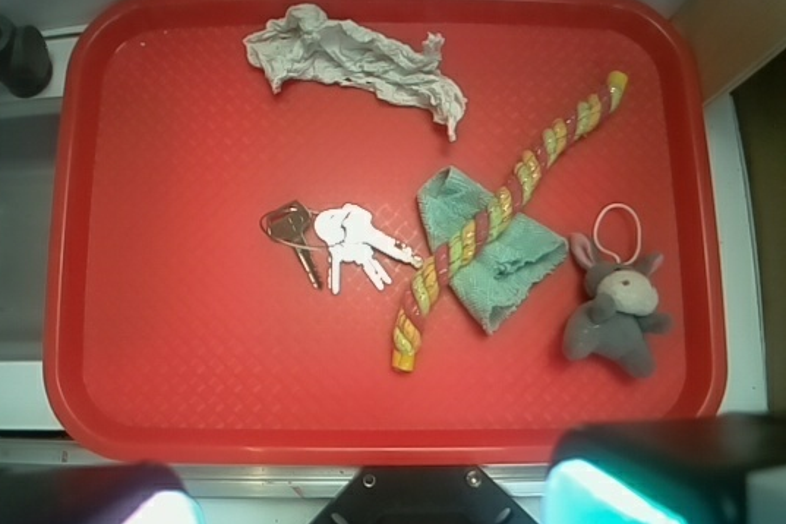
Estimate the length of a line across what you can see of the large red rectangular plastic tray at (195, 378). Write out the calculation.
Physical size: about 40.8 cm
Edges: (53, 225), (713, 225)
Apparent size = 713 - 53 = 660 px
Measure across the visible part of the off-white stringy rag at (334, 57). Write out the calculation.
Physical size: about 14.1 cm
Edges: (251, 35), (461, 92)
Apparent size = sqrt((461 - 251)^2 + (92 - 35)^2) = 218 px
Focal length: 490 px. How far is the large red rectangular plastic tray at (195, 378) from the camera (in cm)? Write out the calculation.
Distance = focal length * physical size / apparent size = 490 * 40.8 / 660 = 30.3 cm
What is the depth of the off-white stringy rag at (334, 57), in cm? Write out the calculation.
Distance = focal length * physical size / apparent size = 490 * 14.1 / 218 = 31.7 cm
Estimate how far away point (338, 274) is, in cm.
29.5
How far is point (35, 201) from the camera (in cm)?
30.2
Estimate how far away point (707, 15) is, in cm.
28.3
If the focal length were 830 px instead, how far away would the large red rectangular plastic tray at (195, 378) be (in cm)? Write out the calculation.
Distance = focal length * physical size / apparent size = 830 * 40.8 / 660 = 51.3 cm
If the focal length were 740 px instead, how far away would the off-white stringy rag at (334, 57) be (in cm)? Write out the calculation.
Distance = focal length * physical size / apparent size = 740 * 14.1 / 218 = 47.9 cm
